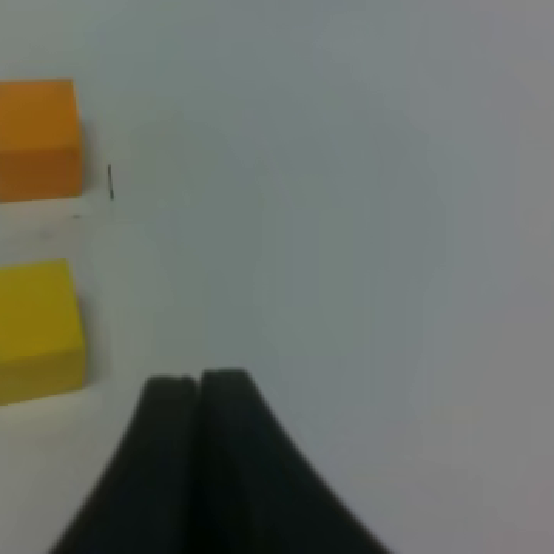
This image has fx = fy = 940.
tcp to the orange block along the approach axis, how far 300 mm.
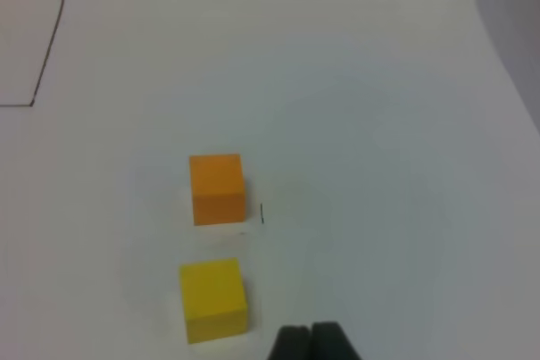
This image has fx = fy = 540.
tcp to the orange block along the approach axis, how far 303 mm.
